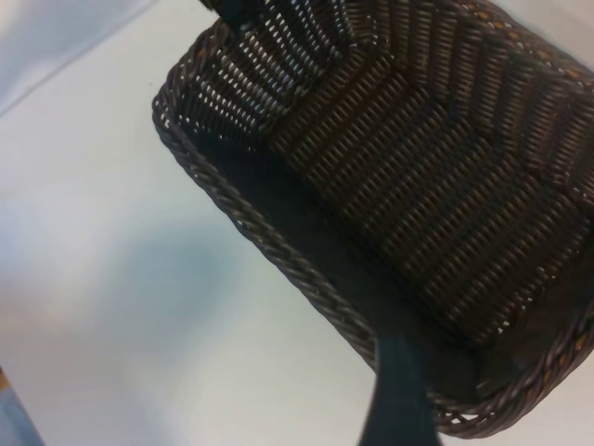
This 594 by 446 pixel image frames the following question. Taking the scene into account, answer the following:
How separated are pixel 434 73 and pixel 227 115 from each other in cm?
15.4

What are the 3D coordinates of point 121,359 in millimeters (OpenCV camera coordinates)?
(-138, 113, 370)

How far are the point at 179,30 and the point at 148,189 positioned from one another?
16.4 centimetres

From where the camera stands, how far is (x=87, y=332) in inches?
15.12

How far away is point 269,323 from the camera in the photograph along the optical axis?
350 mm

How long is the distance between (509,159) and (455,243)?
0.237 feet

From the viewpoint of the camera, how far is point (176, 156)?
31.4 cm

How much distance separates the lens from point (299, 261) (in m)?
0.273

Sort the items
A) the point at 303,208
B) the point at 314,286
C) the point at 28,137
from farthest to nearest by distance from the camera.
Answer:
1. the point at 28,137
2. the point at 303,208
3. the point at 314,286

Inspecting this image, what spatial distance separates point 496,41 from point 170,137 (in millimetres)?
211

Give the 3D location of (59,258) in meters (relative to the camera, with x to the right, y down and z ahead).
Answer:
(-0.207, 0.040, 0.413)

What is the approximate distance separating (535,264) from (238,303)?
0.209 metres

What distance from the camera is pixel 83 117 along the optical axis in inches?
18.06

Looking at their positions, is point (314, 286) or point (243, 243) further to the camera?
point (243, 243)

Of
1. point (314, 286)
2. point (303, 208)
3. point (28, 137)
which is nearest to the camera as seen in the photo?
point (314, 286)

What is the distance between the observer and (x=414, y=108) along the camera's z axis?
1.208ft

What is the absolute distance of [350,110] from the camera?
377mm

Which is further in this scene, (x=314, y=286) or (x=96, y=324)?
(x=96, y=324)

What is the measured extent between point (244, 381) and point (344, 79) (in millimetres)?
243

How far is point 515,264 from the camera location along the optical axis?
1.044 ft

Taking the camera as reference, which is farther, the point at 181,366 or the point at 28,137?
the point at 28,137

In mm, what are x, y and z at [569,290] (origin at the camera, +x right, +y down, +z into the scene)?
(160, 47, 287)

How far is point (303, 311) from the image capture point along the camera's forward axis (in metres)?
0.347
